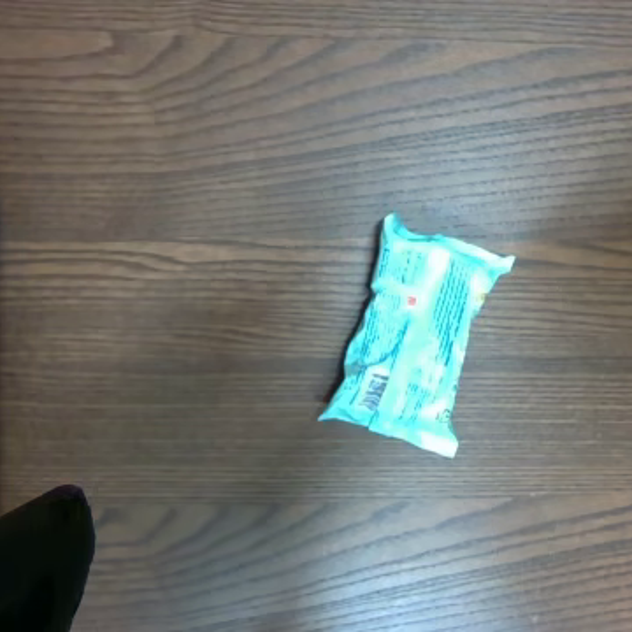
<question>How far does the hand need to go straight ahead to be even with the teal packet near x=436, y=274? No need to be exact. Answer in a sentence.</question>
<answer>The gripper's remaining advance to be level with the teal packet is 23 cm.</answer>
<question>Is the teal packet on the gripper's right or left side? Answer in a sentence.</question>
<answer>For alignment with the teal packet, the direction of travel is right.</answer>
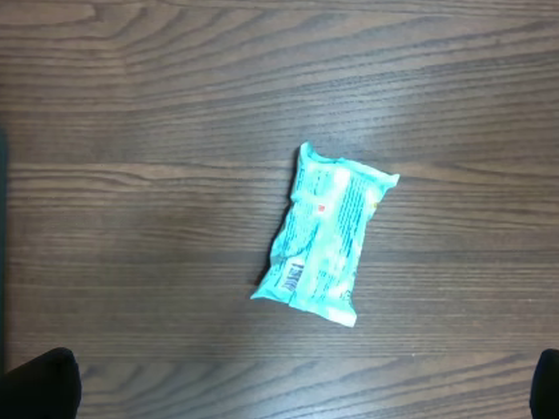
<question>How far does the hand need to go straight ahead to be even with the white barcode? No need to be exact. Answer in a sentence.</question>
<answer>The gripper's remaining advance to be level with the white barcode is 21 cm.</answer>
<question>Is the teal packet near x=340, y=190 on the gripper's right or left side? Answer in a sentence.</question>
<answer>For alignment with the teal packet, the direction of travel is right.</answer>
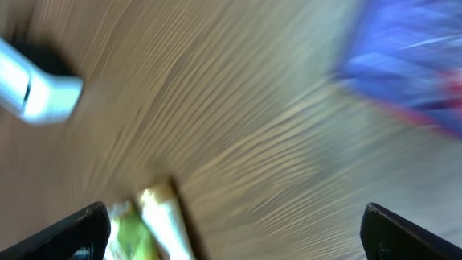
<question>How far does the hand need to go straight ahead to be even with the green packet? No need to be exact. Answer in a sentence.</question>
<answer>The gripper's remaining advance to be level with the green packet is 22 cm.</answer>
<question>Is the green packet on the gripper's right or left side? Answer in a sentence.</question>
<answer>For alignment with the green packet, the direction of travel is left.</answer>
